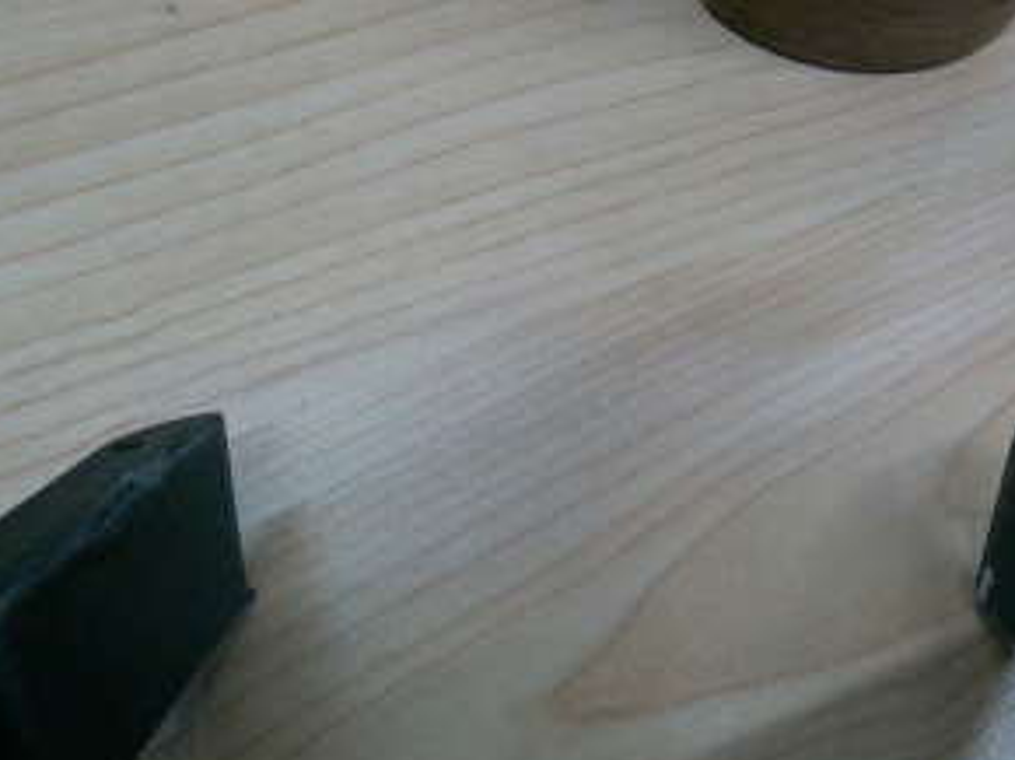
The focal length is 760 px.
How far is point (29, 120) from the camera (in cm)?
12.7
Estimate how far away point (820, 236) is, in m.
0.12
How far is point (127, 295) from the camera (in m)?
0.11
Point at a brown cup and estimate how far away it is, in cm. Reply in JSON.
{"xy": [866, 36], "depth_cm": 12.7}
